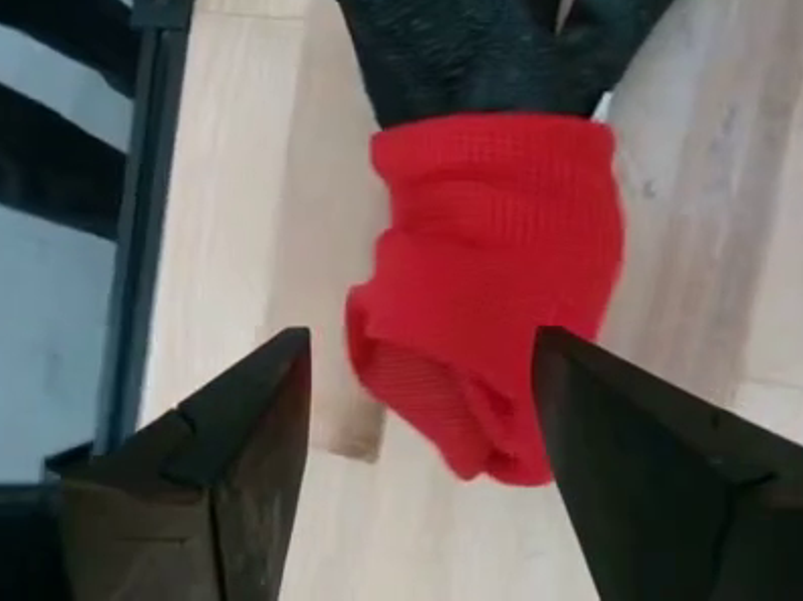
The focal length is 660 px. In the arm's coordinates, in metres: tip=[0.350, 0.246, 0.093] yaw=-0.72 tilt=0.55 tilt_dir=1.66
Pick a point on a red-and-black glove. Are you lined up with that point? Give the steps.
Red-and-black glove: pixel (498, 253)
Spot straight below the gripper: (468, 333)
Error right in the picture ≈ 0.005 m
Error up in the picture ≈ 0.017 m
Picture right, in the arm's axes = (cos(yaw), sin(yaw)) = (cos(-0.72), sin(-0.72)) = (0.752, -0.659)
Picture up, in the arm's axes = (-sin(yaw), cos(yaw)) = (0.659, 0.752)
Move = error right * picture right + error up * picture up = 0.005 * (0.752, -0.659) + 0.017 * (0.659, 0.752) = (0.015, 0.009) m
Goal = tip + move = (0.350, 0.246) + (0.015, 0.009) = (0.365, 0.255) m
Distance to move = sqrt(0.015^2 + 0.009^2) = 0.017 m
Lined up (within 0.02 m)? 0.017 < 0.02, so yes
